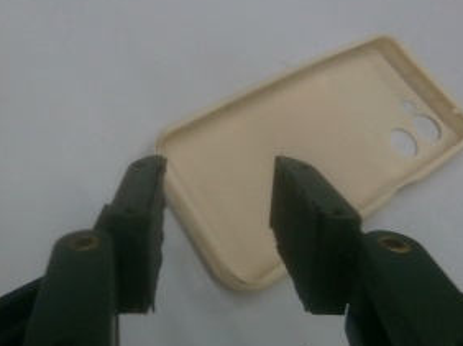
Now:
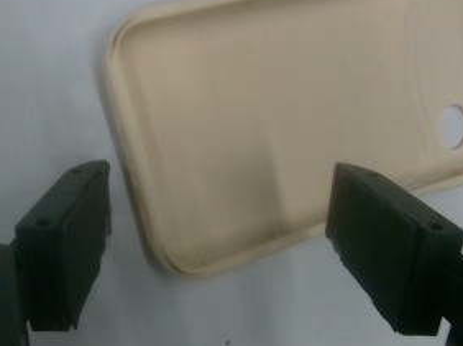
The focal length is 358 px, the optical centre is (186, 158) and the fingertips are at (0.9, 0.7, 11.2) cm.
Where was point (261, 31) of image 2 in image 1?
[242, 121]
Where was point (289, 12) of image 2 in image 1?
[255, 106]
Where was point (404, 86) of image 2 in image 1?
[352, 126]
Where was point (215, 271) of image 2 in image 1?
[273, 280]
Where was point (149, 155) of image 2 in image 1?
[198, 210]
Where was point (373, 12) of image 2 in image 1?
[308, 93]
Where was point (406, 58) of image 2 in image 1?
[344, 110]
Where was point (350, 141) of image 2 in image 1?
[332, 169]
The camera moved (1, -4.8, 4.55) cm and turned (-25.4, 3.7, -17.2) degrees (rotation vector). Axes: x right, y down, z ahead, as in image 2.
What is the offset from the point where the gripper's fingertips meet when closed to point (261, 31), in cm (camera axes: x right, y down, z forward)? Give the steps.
Match in image 1: (242, 121)
Lens distortion: small
Without the rotation = (242, 121) rotated by (25.4, -3.7, 17.2) degrees = (261, -37)
Disparity in y = -37 − 31 = -68 px
Pixels from centre = -37 − 158 = -195 px
Depth = (focal length × move down − pixels from centre × move ahead) ÷ disparity = (358 × (-4.8) − (-195) × 4.55) ÷ (-68) = (-1718.4 − (-887.25)) ÷ (-68) = -831.15 ÷ (-68) = 12.2 cm
Right of the camera = (x − centre x) × depth ÷ focal length = (261 − 186) × 12.2 ÷ 358 = 2.6 cm
Down from the camera = (y − centre y) × depth ÷ focal length = (31 − 158) × 12.2 ÷ 358 = -4.3 cm
Offset = (right, down, depth) − fingertips = (2.6, -4.3, 12.2) − (0.9, 0.7, 11.2) = (1.7, -5.0, 1.0) cm
Between the fingers? no
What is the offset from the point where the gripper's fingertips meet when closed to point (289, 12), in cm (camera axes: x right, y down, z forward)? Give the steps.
Match in image 1: (255, 106)
Lens distortion: small
Without the rotation = (255, 106) rotated by (25.4, -3.7, 17.2) degrees = (281, -50)
Disparity in y = -50 − 12 = -62 px
Pixels from centre = -50 − 158 = -208 px
Depth = (focal length × move down − pixels from centre × move ahead) ÷ disparity = (358 × (-4.8) − (-208) × 4.55) ÷ (-62) = (-1718.4 − (-946.4)) ÷ (-62) = -772 ÷ (-62) = 12.5 cm
Right of the camera = (x − centre x) × depth ÷ focal length = (289 − 186) × 12.5 ÷ 358 = 3.6 cm
Down from the camera = (y − centre y) × depth ÷ focal length = (12 − 158) × 12.5 ÷ 358 = -5.1 cm
Offset = (right, down, depth) − fingertips = (3.6, -5.1, 12.5) − (0.9, 0.7, 11.2) = (2.7, -5.8, 1.3) cm
Between the fingers? no
